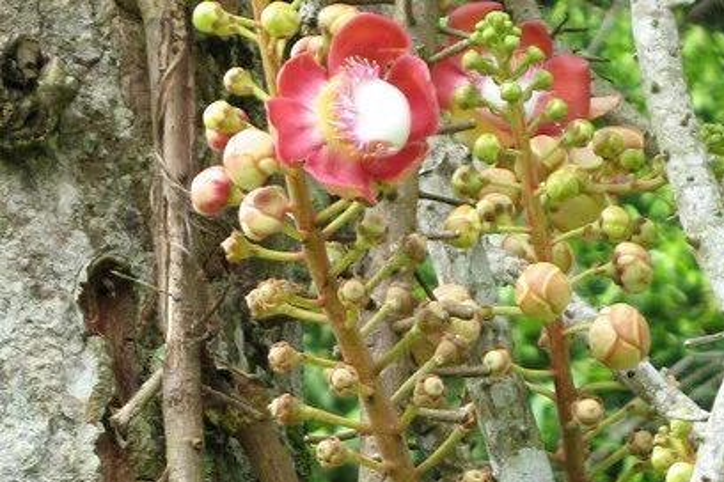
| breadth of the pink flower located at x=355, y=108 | 0.09 m |
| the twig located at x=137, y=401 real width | 0.01 m |
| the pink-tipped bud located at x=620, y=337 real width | 0.03 m |
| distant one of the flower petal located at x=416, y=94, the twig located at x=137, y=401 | the twig |
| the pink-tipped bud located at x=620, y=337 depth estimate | 1.79 m |
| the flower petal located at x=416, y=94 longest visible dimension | 0.05 m |
